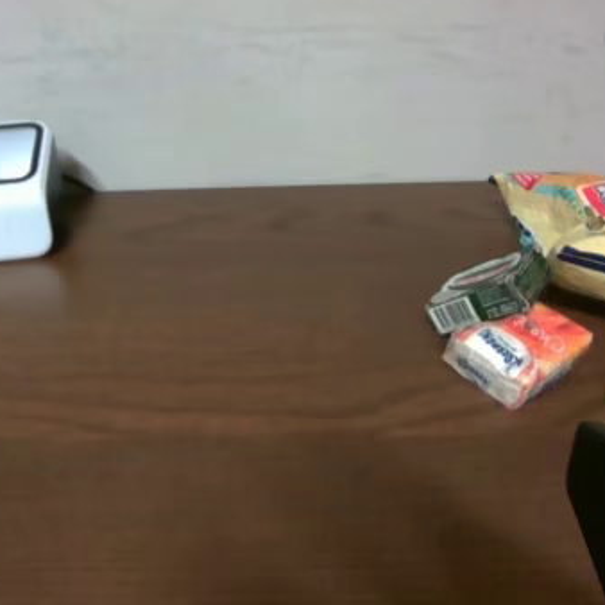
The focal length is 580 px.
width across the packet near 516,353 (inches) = 1.7
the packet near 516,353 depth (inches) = 12.9
